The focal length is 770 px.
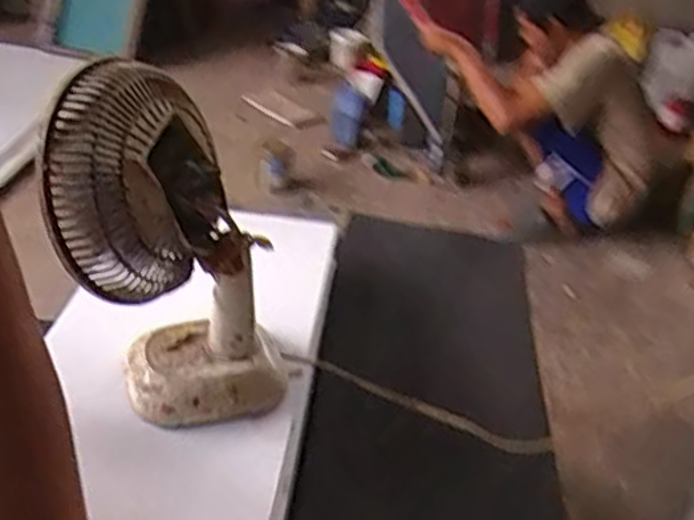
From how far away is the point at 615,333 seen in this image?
1701 mm

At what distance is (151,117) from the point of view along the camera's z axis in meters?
0.639

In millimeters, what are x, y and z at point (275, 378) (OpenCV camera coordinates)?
(-74, 122, 796)

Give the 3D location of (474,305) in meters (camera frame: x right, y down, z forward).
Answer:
(0.174, 0.063, 1.064)

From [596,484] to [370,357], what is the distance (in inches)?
22.83

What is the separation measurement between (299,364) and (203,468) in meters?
0.169

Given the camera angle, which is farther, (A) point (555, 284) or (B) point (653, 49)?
(B) point (653, 49)

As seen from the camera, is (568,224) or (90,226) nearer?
(90,226)

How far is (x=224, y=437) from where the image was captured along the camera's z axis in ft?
2.419

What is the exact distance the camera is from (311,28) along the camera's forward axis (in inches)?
110.10

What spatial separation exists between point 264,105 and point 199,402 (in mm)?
1867

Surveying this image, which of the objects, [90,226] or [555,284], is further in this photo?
[555,284]

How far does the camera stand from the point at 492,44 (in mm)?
2694

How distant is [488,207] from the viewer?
2.066 metres

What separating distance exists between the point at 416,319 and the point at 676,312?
3.327 ft

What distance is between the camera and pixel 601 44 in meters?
1.698

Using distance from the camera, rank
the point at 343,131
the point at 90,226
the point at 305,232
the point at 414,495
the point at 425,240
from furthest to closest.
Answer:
1. the point at 343,131
2. the point at 425,240
3. the point at 305,232
4. the point at 414,495
5. the point at 90,226

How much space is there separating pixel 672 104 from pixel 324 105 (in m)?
1.056

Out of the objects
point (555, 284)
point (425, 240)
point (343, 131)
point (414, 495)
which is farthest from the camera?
point (343, 131)

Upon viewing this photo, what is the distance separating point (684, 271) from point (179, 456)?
4.802 ft

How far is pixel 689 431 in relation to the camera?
1.483m

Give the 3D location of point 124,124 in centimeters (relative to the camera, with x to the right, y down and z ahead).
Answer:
(-18.0, -10.9, 61.9)

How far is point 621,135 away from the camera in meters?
1.803
